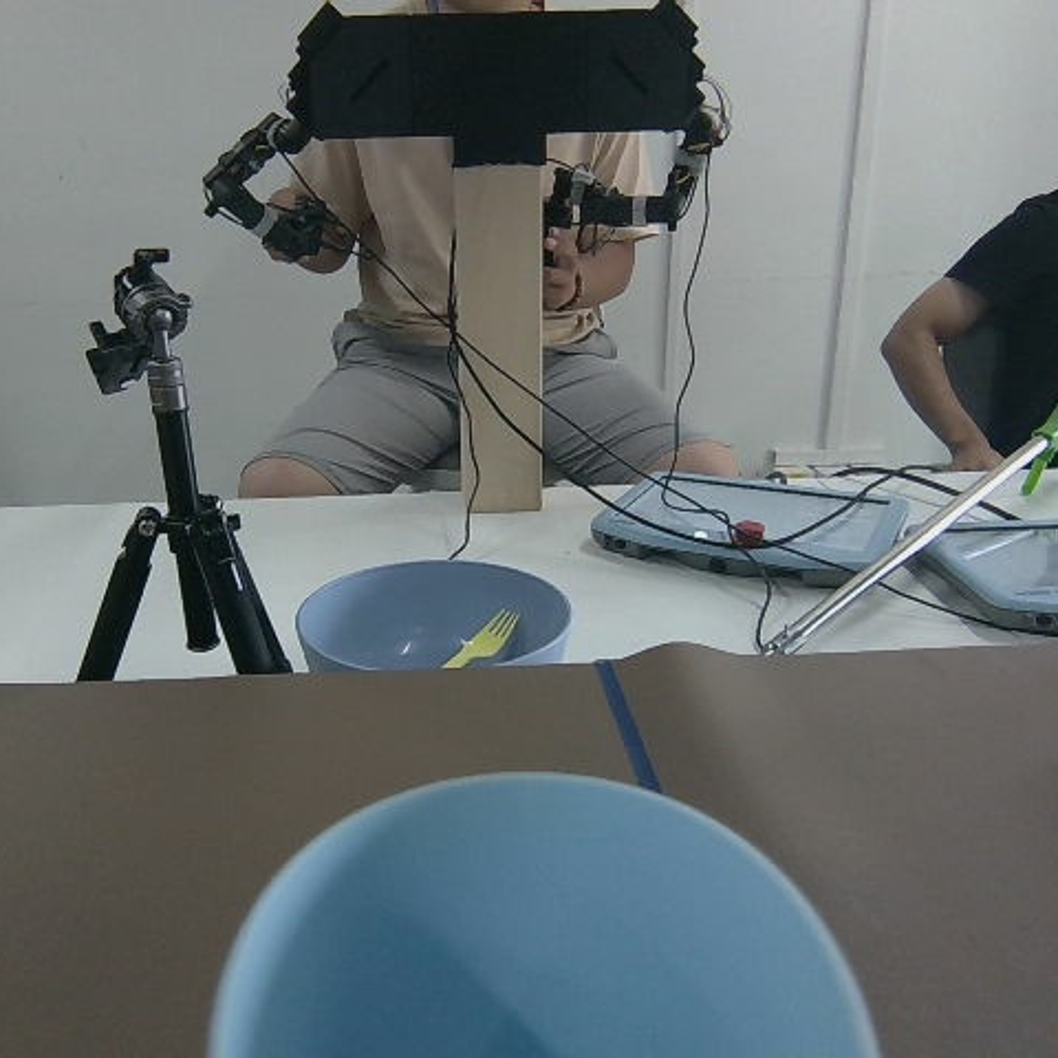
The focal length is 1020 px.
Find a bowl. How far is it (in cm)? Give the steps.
Pixel: (406, 616)
Opposite edges: (296, 617), (569, 611)
Apparent span = √((569 - 296)² + (617 - 611)²) = 273 px
Physical span ≈ 19.5 cm
Depth = focal length · physical span / apparent span = 1020 · 19.5 / 273 = 72.9 cm
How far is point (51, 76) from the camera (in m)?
2.168
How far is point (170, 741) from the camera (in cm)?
56.1
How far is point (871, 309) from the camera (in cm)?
248.1
